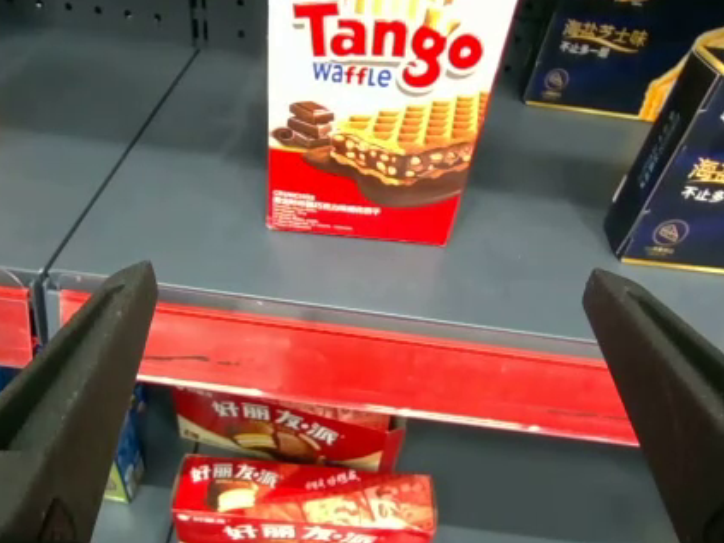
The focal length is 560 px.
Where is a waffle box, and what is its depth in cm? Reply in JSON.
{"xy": [379, 110], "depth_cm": 24.6}
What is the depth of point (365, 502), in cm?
49.8
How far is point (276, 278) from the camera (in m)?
0.270
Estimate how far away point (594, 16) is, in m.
0.390
